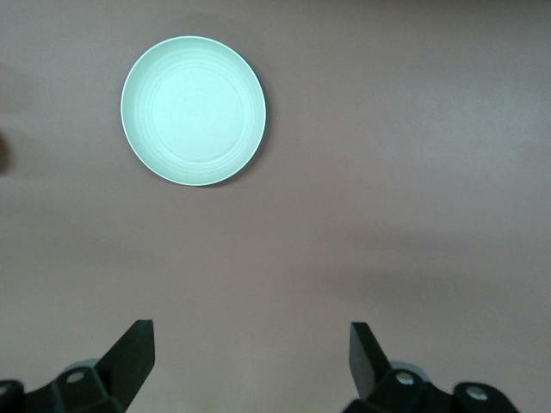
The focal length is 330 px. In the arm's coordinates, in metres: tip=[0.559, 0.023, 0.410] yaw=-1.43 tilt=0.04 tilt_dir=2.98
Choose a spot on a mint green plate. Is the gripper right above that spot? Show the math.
Mint green plate: pixel (194, 105)
Going straight down, the gripper lands at: (271, 206)
Offset right in the picture ~ -0.121 m
Offset up in the picture ~ 0.165 m
Picture right, in the arm's axes = (cos(yaw), sin(yaw)) = (cos(-1.43), sin(-1.43)) = (0.140, -0.990)
Picture up, in the arm's axes = (-sin(yaw), cos(yaw)) = (0.990, 0.140)
Move = offset right * picture right + offset up * picture up = -0.121 * (0.140, -0.990) + 0.165 * (0.990, 0.140) = (0.146, 0.143) m
Target = tip + move = (0.559, 0.023) + (0.146, 0.143) = (0.705, 0.166) m
Length of the move = sqrt(0.146**2 + 0.143**2) = 0.204 m
Lined up (within 0.02 m)? 0.204 >= 0.02, so no
